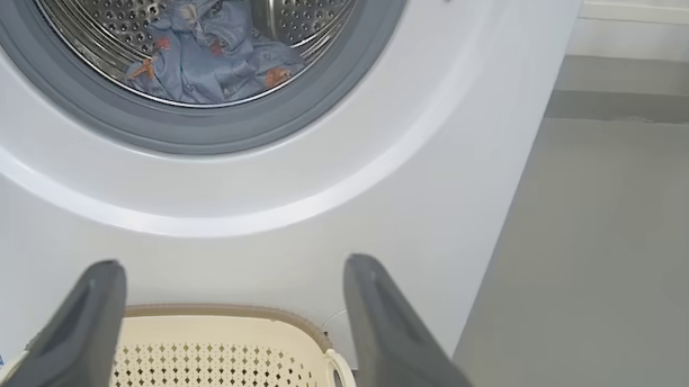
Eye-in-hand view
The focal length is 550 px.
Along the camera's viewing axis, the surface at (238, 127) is 18 inches out.
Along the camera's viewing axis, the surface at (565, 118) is 52 inches out.
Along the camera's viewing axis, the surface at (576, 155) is 47 inches out.
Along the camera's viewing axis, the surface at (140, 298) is 21 inches out.
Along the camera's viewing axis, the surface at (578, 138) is 49 inches out.
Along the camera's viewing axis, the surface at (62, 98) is 16 inches out.
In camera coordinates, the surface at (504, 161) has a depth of 20 inches.
